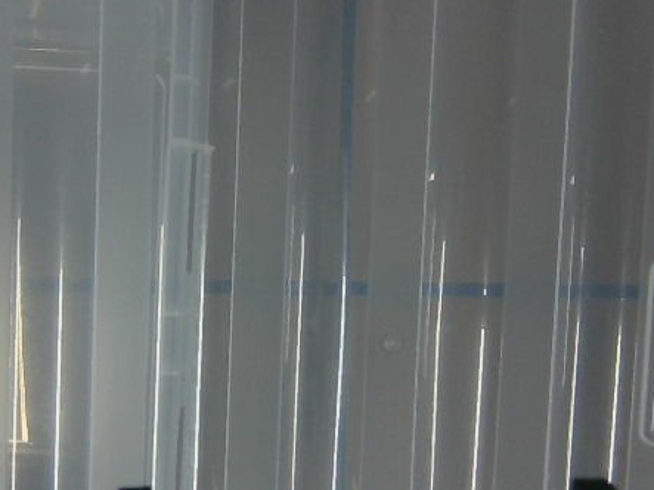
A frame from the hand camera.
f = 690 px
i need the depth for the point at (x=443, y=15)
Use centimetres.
49.0 centimetres
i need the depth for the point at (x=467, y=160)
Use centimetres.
49.7 centimetres
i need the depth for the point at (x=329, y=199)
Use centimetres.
49.1 centimetres
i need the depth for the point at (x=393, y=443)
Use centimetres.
50.4 centimetres
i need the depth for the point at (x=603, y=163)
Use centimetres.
50.5 centimetres
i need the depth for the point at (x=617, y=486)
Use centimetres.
52.0 centimetres
